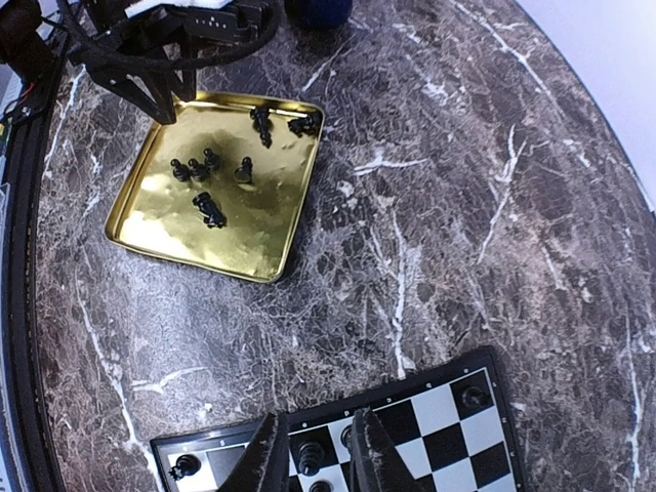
Find the distance between the surface at 450,106 and the camera.
about 13.2 inches
Please identify which of the surface at 90,145 and the surface at 137,431 is nearest the camera.
the surface at 137,431
Where along the depth axis is the surface at 228,107, counting from the camera?
about 13.2 inches
How far does the camera sit from the surface at 442,24?
about 15.0 inches
How far away does the surface at 597,112 sit from the point where this was shot?
about 13.4 inches
Along the viewing direction, how far away is the surface at 316,324?
about 10.6 inches
